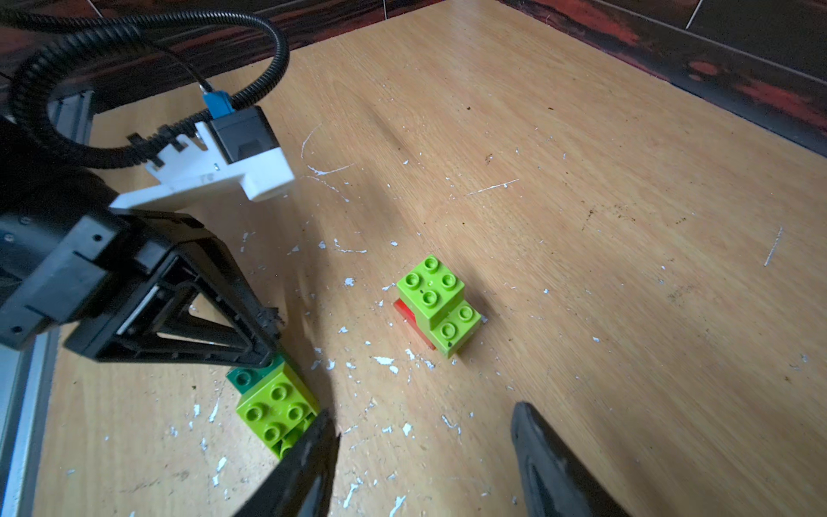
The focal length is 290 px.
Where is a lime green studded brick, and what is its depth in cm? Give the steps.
Pixel: (432, 289)
Opposite edges: (411, 271), (468, 337)
Size in the image = √((468 − 411)² + (337 − 271)²) = 87 px
Real size ≈ 5.4 cm
Depth = focal length × real size / size in the image = 290 × 5.4 / 87 = 18.0 cm
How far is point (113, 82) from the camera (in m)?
0.505
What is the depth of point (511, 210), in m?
0.285
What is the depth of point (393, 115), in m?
0.388
